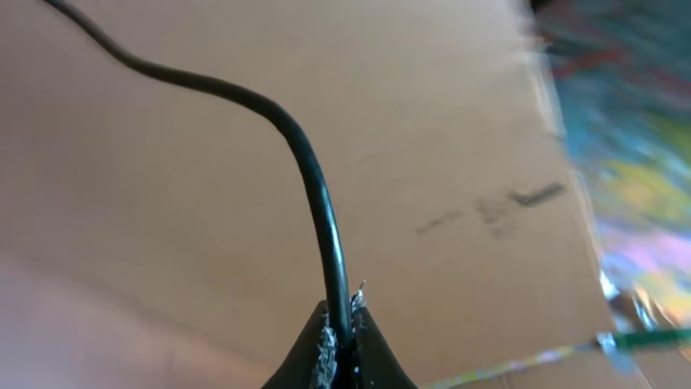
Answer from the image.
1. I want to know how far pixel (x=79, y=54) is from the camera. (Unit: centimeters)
~35.4 cm.
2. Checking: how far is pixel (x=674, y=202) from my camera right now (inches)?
~94.9 in.
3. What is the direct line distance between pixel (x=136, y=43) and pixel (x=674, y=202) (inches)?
~127.3 in.
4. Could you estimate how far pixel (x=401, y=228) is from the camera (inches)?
~22.7 in.
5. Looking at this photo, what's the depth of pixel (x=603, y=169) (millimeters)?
~2627 mm.
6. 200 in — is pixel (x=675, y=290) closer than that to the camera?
Yes.
